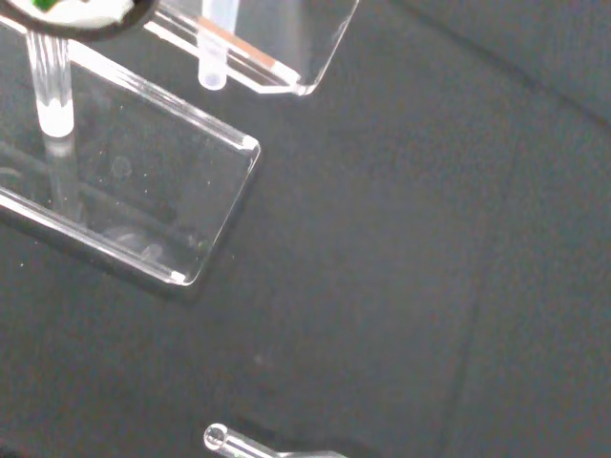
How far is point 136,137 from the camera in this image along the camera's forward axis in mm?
323

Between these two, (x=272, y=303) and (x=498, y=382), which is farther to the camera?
(x=498, y=382)

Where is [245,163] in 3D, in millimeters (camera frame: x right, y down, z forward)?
(-37, -39, 341)

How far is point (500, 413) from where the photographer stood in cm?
34.9

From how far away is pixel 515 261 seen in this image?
0.386 metres

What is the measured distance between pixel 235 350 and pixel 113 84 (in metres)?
0.163

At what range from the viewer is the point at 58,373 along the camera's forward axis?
0.907 ft

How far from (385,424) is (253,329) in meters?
0.090

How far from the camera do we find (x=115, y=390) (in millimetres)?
282

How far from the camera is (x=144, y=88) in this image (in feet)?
1.095

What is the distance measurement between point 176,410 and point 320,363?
80 millimetres

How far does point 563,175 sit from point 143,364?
0.316m

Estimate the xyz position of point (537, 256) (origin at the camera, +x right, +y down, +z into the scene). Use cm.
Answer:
(15.3, 1.8, 39.4)

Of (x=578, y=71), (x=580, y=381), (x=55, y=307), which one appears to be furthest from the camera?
(x=578, y=71)

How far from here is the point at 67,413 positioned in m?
0.273

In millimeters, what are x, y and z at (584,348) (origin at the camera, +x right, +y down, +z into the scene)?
(180, 78, 384)

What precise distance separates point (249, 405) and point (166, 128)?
0.159 meters

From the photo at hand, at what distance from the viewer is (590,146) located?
0.442 meters

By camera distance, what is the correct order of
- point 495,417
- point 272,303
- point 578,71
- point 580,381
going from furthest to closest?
point 578,71, point 580,381, point 495,417, point 272,303

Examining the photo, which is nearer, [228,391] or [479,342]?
[228,391]

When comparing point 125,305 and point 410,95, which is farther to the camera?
point 410,95

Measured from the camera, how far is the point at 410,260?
36.0 centimetres

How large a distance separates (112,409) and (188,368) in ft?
0.130
